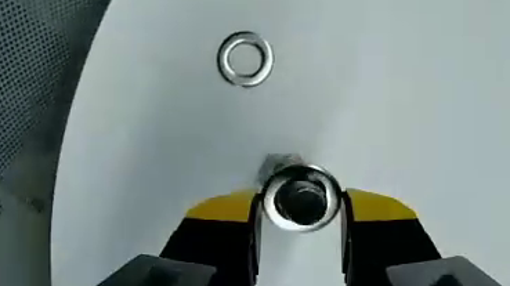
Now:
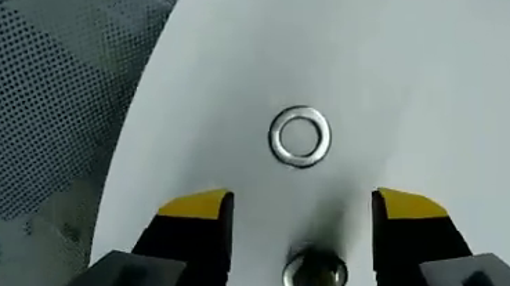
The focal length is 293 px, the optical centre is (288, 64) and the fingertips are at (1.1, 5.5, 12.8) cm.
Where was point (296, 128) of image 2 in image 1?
[243, 51]
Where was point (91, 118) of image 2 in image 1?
[49, 75]
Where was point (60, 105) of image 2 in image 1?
[21, 64]
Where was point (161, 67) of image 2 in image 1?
[120, 6]
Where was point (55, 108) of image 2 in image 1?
[18, 67]
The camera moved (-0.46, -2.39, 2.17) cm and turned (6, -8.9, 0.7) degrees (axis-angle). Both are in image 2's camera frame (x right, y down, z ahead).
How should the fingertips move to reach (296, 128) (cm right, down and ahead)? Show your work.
Match in image 1: (243, 51)
Lens distortion: small
Corrected for the turn = (243, 51) rotated by (-6, 8.9, -0.7) degrees = (289, 82)
Parallax in y = 82 - 128 = -46 px
Pixels from centre = 82 - 64 = 18 px
Depth = (focal length * move down - pixels from centre * move ahead) / parallax = (293 * (-2.39) - 18 * 2.17) / (-46) = (-700.27 - 39.06) / (-46) = -739.33 / (-46) = 16.1 cm
Right of the camera = (x - centre x) * depth / focal length = (296 - 288) * 16.1 / 293 = 0.4 cm
Down from the camera = (y - centre y) * depth / focal length = (128 - 64) * 16.1 / 293 = 3.5 cm
From the fingertips = (right, down, depth) - fingertips = (0.4, 3.5, 16.1) - (1.1, 5.5, 12.8) = (-0.7, -2.0, 3.3) cm
Is that point where the fingertips would close? no
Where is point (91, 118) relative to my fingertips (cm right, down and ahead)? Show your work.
Match in image 1: (49, 75)
Lens distortion: too large to triangulate
Depth by eye ~ 17.1 cm
Right of the camera ~ -14.0 cm
Down from the camera ~ 3.8 cm
From the fingertips = (right, down, depth) - fingertips = (-14.0, 3.8, 17.1) - (1.1, 5.5, 12.8) = (-15.1, -1.7, 4.3) cm
Is that point where the fingertips would close? no
